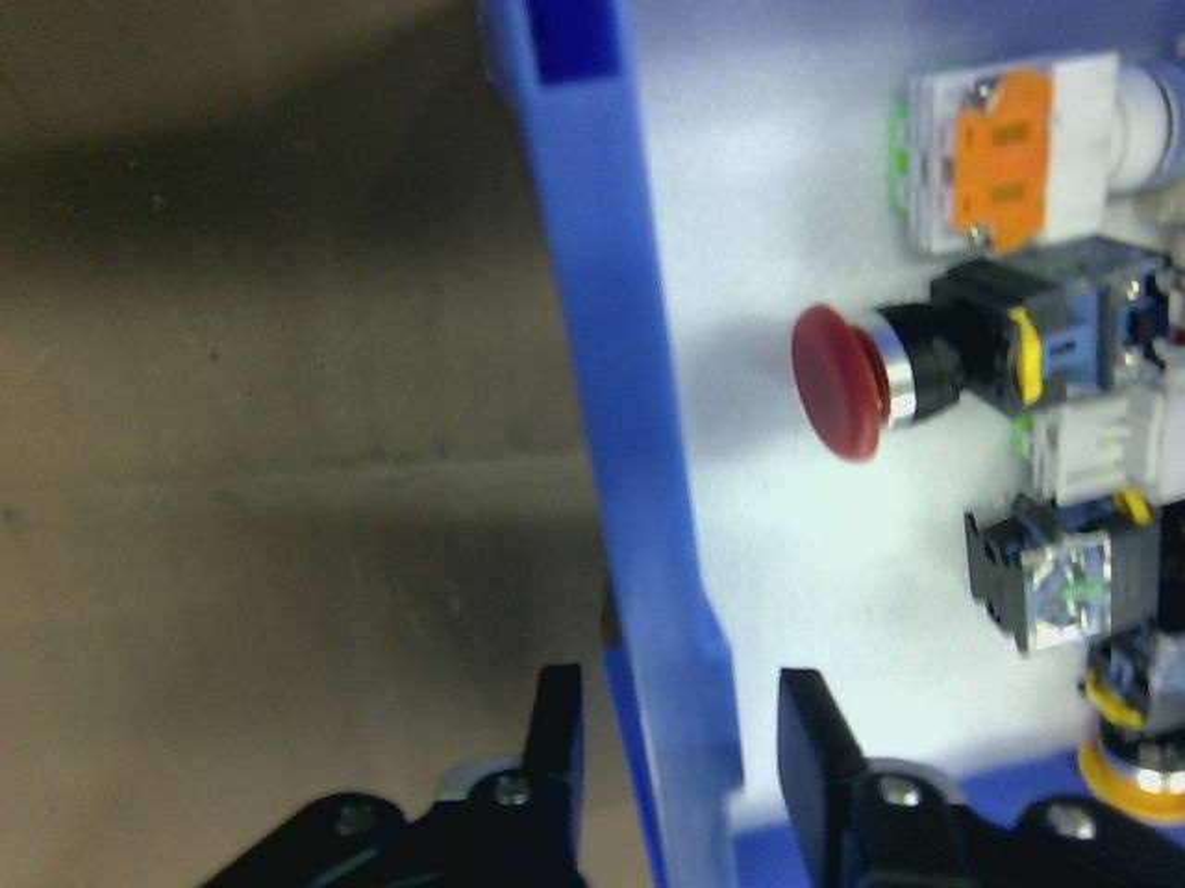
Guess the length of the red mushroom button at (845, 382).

~4.0 cm

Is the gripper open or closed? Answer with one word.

Open

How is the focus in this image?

Somewhat soft and blurry

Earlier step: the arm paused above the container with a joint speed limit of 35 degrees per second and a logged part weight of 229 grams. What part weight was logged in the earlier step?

The logged part weight was 229 grams.

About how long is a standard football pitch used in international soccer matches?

An international soccer pitch is usually about 100 to 110 metres long.

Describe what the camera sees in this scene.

A blue container with a pale interior sits on a brown surface, holding several electrical switch parts, including one with a red mushroom-shaped head and one with an orange piece. Two dark gripper fingers reach in from the bottom of the view, on either side of the container's blue rim.

